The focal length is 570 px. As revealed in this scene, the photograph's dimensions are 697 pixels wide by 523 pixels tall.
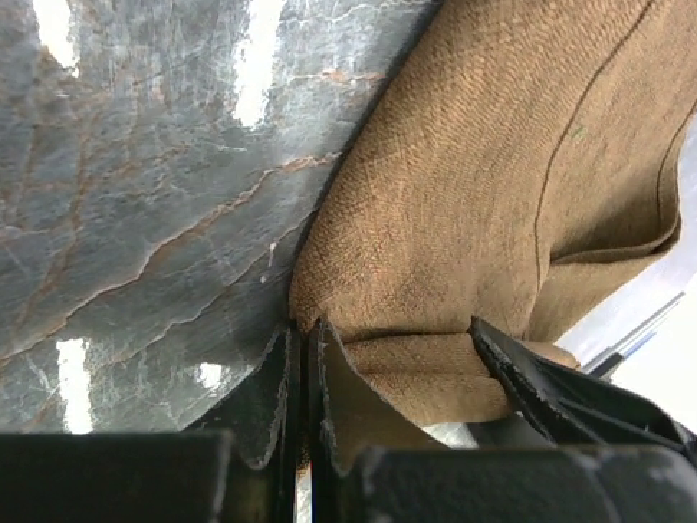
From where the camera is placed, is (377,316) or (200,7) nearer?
(200,7)

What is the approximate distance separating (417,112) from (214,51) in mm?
53

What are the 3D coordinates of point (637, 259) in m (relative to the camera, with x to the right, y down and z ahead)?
(0.151, -0.001, 0.303)

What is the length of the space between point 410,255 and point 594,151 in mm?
110

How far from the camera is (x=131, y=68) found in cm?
8.3

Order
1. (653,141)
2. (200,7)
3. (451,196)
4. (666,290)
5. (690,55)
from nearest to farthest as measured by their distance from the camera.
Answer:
(200,7), (451,196), (690,55), (653,141), (666,290)

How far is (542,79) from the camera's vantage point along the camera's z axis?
5.94 inches

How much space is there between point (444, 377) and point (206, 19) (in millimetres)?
140

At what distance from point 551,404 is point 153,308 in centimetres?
13.9

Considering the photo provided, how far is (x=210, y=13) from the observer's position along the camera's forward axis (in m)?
0.09

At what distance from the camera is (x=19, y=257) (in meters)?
0.09

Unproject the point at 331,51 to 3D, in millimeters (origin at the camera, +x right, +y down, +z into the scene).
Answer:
(-3, -40, 108)

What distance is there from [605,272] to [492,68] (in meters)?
0.20

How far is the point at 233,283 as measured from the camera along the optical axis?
129 millimetres

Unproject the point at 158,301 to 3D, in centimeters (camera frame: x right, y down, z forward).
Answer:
(-4.0, 0.8, 11.5)

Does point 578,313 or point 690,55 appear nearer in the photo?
point 690,55

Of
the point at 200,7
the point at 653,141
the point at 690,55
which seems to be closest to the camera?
the point at 200,7

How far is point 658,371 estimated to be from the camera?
0.87 meters

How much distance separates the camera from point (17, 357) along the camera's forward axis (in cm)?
9.9

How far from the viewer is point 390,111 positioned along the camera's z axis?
0.414ft

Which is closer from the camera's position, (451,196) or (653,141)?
(451,196)

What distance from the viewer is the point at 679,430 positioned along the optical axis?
213 mm

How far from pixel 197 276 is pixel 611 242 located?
0.25 m
